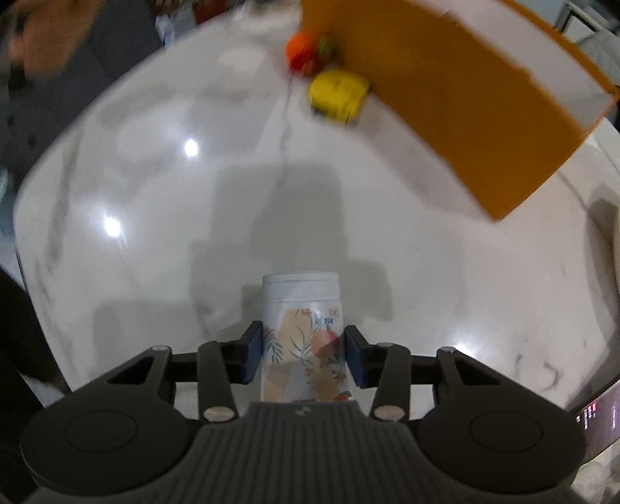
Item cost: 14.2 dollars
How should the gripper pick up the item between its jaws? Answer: Close the jaws evenly around its sides with gentle pressure, then lift it straight up.
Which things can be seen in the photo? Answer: White bottle, cardboard box, small colorful objects, gripper, table
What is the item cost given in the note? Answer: The item cost is 14.2 dollars.
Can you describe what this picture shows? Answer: A black gripper reaches around a white bottle on a glossy, marble-patterned table, with an orange-brown box and small red and yellow objects farther back.
the depth at the orange-red toy at (x=306, y=52)? (in centimetres) Format: JSON Answer: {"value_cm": 23.4}
For this image, determine the depth of the marble table at (x=174, y=174). (in centimetres) Format: JSON Answer: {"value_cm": 21.0}
depth check: the yellow toy at (x=337, y=95) beyond the white bottle at (x=302, y=330)? Format: JSON Answer: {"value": true}
